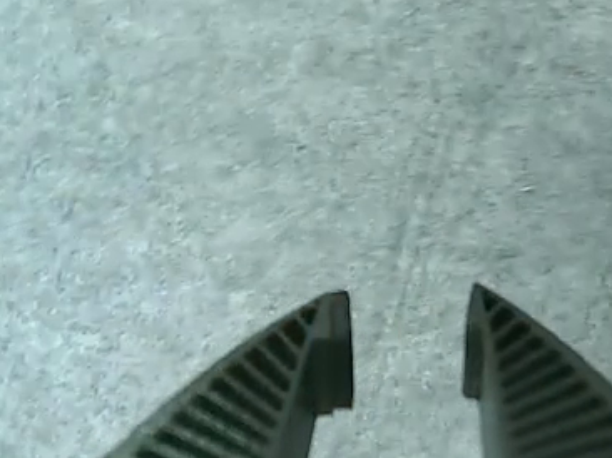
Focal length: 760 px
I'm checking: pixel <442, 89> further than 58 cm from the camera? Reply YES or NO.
NO
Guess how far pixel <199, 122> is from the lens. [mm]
approximately 280 mm
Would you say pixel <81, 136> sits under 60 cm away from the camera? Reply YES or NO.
YES
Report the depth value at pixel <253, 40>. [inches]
approximately 11.0 in
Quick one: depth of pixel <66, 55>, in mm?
approximately 286 mm
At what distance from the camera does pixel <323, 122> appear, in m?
approximately 0.275 m
